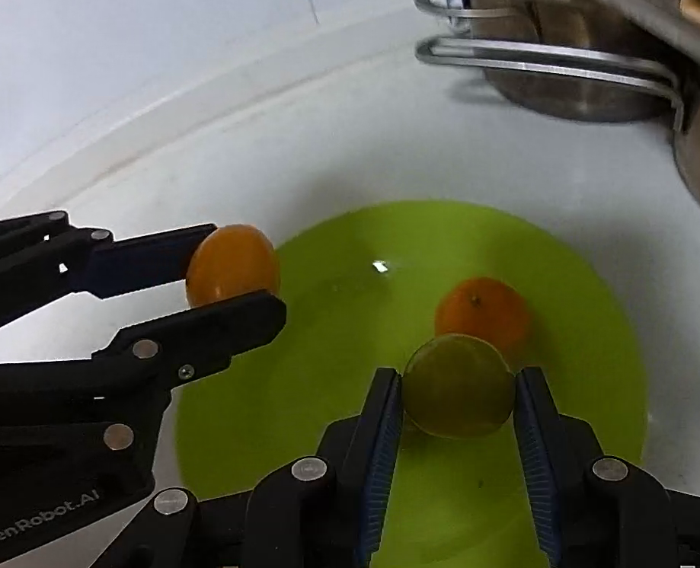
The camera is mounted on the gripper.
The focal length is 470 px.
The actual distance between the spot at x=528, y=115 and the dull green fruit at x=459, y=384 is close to 26.8 centimeters.
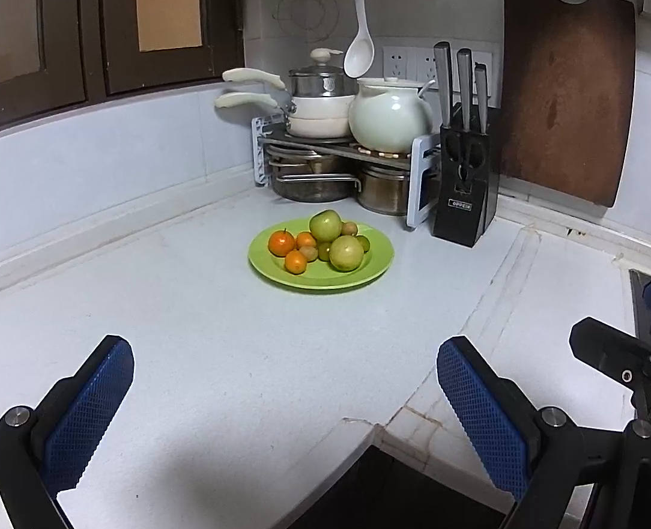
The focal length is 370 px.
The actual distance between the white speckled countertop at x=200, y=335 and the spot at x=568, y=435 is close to 41.2 centimeters.
